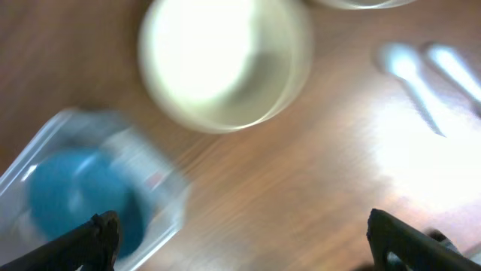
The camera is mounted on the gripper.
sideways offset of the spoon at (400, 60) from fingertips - 0.208 m to the right.
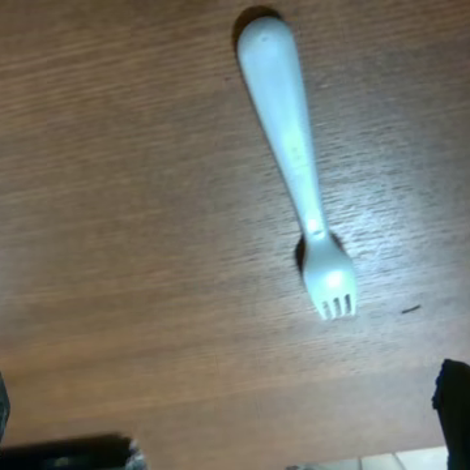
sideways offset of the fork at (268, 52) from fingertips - 0.021 m to the right.
